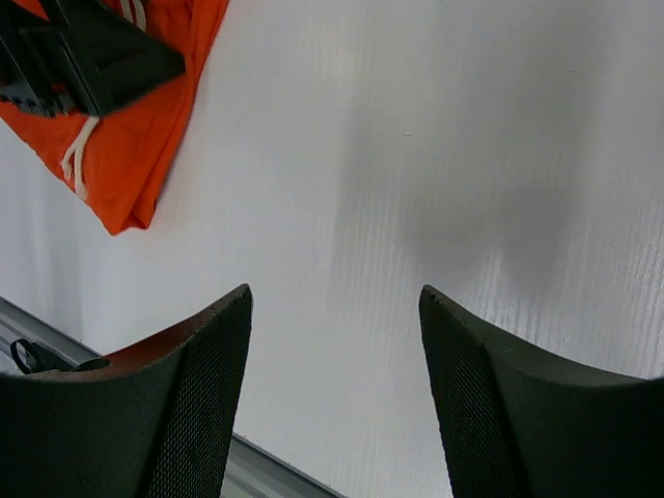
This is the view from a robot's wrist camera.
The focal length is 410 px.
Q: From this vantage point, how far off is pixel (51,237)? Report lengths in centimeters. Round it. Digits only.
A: 48
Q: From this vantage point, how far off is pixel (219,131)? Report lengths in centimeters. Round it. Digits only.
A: 30
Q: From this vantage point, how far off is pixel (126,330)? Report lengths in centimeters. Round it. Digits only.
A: 41
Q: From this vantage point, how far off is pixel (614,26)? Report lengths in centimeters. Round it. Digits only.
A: 16
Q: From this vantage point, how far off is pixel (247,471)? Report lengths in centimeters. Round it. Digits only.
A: 31
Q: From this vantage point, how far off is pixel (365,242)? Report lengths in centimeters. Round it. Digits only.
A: 24
